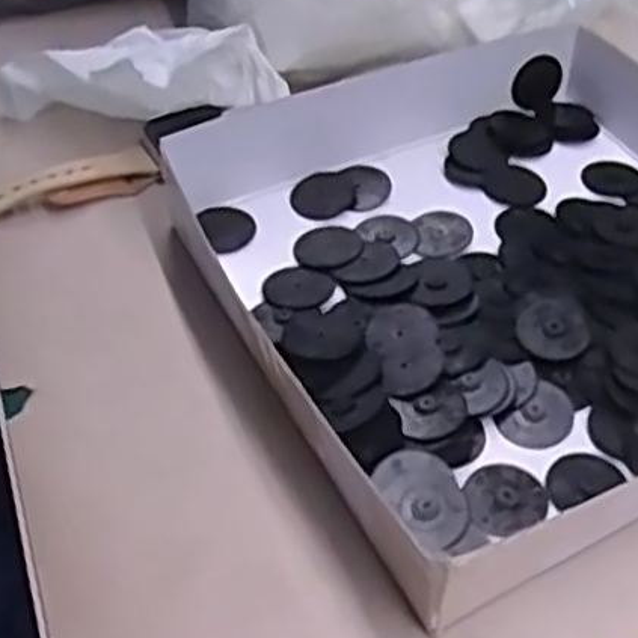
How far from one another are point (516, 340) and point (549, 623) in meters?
0.104

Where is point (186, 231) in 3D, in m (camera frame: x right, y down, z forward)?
(-0.053, -0.036, 0.401)

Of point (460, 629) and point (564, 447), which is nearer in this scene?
point (460, 629)

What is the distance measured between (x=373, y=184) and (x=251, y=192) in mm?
51

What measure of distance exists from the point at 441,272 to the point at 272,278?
0.214 ft

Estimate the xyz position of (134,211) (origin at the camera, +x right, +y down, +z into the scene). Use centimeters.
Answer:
(-7.5, -4.4, 40.8)

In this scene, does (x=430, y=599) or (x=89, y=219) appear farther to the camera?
(x=89, y=219)

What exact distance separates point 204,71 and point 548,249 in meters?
0.158

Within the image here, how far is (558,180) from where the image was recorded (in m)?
0.413

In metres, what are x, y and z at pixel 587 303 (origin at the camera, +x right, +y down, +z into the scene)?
(0.099, -0.006, 0.351)

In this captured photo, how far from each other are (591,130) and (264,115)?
157 millimetres

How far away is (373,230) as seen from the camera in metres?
0.399

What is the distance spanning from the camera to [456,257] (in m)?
0.383

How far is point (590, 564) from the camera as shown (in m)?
0.292

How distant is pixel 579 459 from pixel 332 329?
99 millimetres

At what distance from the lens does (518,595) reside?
0.941 feet

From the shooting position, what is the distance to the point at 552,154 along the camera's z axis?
1.408 ft

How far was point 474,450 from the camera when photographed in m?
0.319

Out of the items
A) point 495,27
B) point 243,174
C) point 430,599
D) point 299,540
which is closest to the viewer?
point 430,599

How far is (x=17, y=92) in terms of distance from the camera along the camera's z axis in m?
0.447

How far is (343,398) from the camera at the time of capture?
0.327 metres

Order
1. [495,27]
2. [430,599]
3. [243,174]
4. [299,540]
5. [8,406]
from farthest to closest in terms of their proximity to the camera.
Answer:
[495,27] > [243,174] > [8,406] > [299,540] > [430,599]
